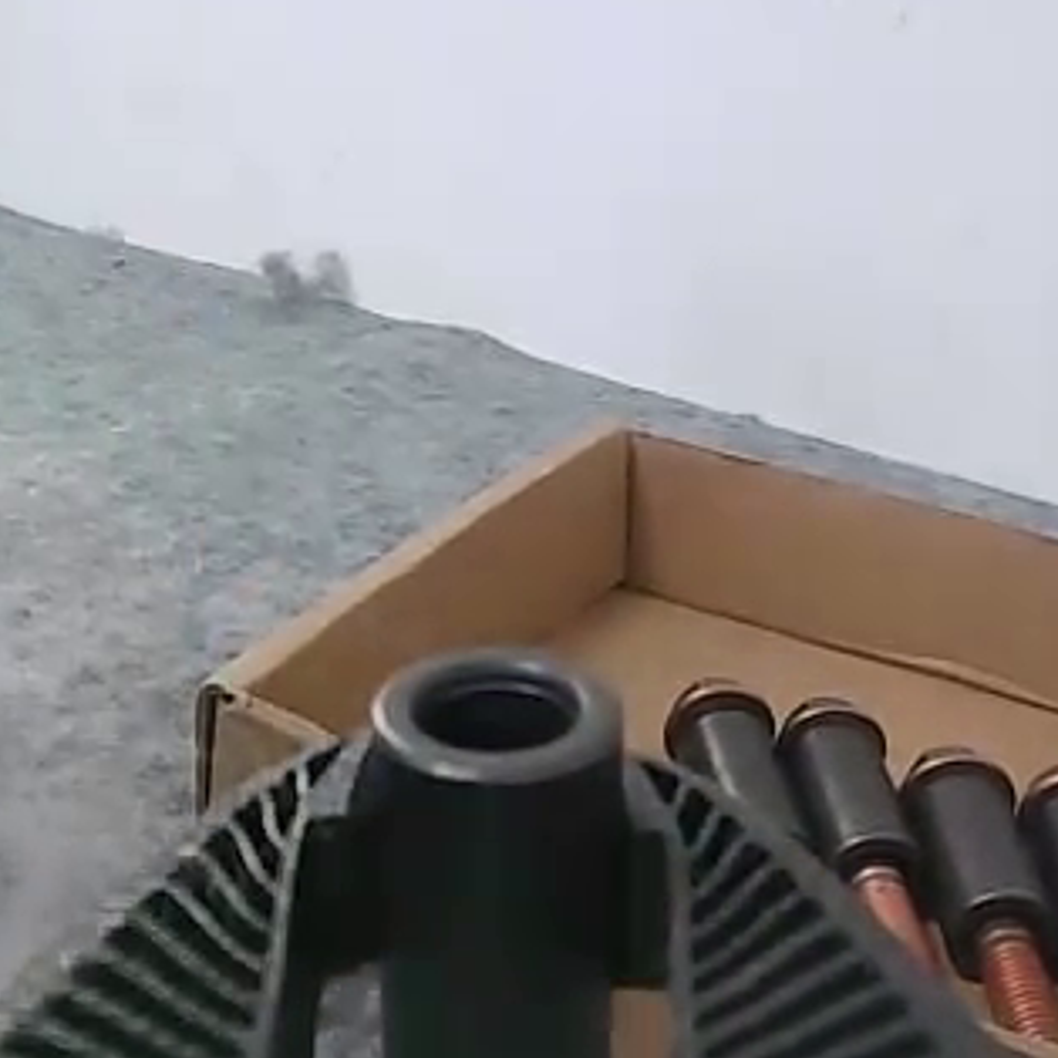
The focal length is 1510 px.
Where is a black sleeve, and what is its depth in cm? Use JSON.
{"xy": [490, 884], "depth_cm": 10.9}
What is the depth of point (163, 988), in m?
0.091
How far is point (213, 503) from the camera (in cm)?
39.0
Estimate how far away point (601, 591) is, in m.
0.357
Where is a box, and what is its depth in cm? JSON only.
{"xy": [978, 631], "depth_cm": 33.4}
